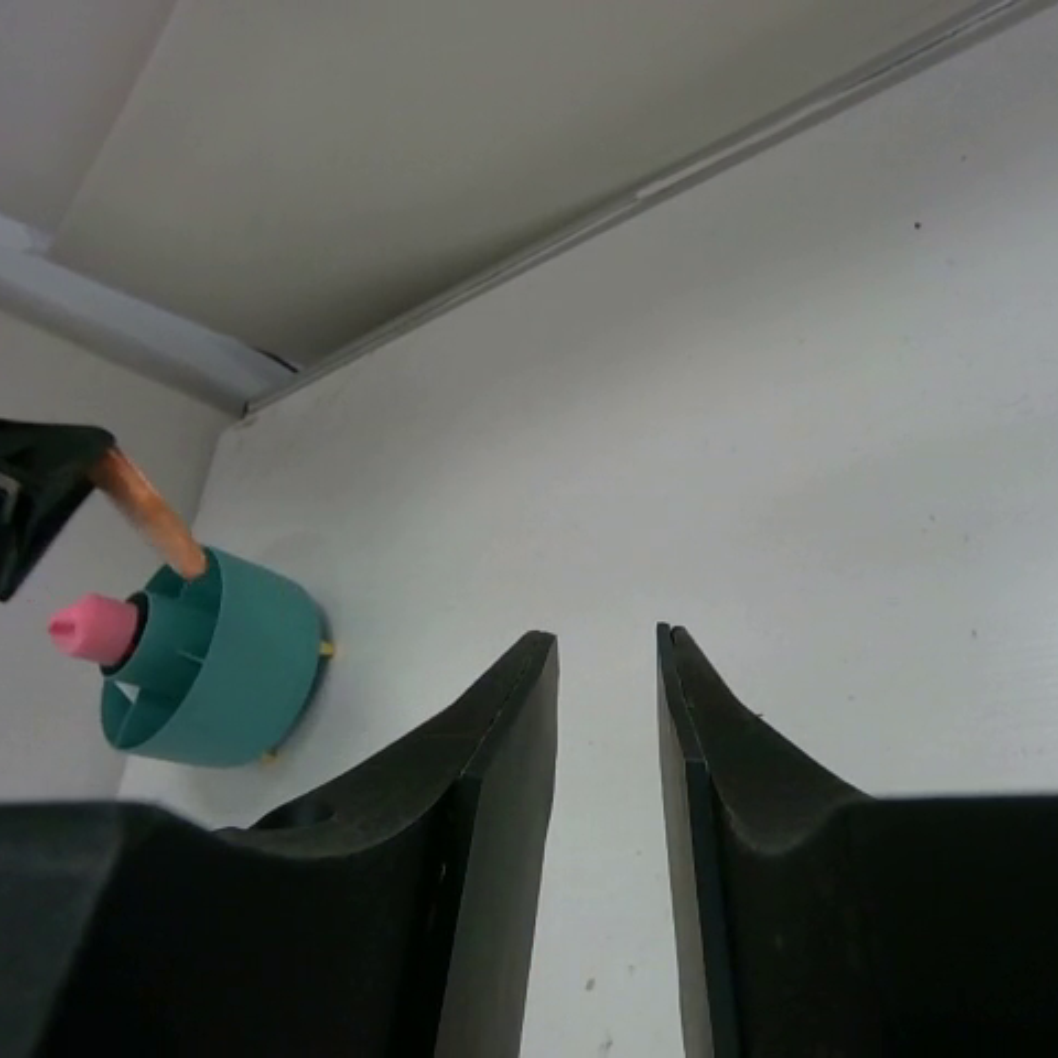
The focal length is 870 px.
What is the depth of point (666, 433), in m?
0.518
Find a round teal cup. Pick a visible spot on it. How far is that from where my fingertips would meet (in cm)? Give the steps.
Where the fingertips would meet: pixel (606, 647), depth ~ 14.9 cm
Round teal cup: pixel (223, 662), depth ~ 54.7 cm
Ahead = object depth - fingertip depth = 54.7 - 14.9 = 39.8 cm
Right of the fingertips ~ -25.6 cm
Down from the fingertips ~ 6.1 cm
Straight-line distance = sqrt(ahead**2 + right**2 + down**2) = sqrt(39.8**2 + (-25.6)**2 + 6.1**2) = 47.7 cm
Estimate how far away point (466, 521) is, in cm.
59.9
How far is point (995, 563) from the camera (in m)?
0.371
